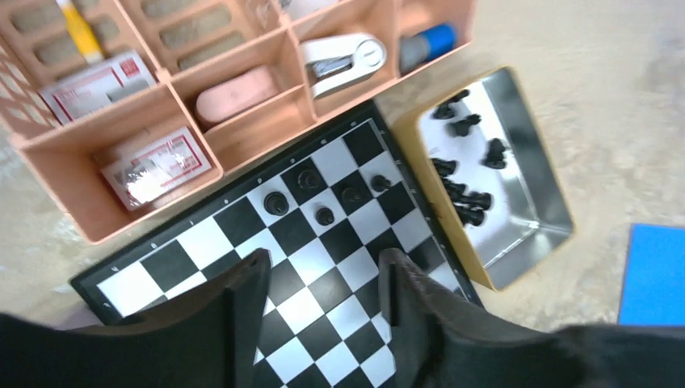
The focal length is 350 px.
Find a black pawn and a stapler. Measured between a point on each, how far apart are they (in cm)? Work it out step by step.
Black pawn: pixel (460, 127), depth ≈ 34.6 cm
Stapler: pixel (343, 56), depth ≈ 26.5 cm
Difference in the image plane ≈ 12.1 cm
Depth difference = 34.6 - 26.5 = 8.1 cm
Total distance = √(difference in the image plane² + depth difference²) = √(12.1² + 8.1²) = 14.6 cm
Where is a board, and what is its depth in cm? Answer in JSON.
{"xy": [324, 339], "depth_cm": 31.4}
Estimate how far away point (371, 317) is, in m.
0.326
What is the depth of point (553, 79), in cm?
39.2
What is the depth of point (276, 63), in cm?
26.0
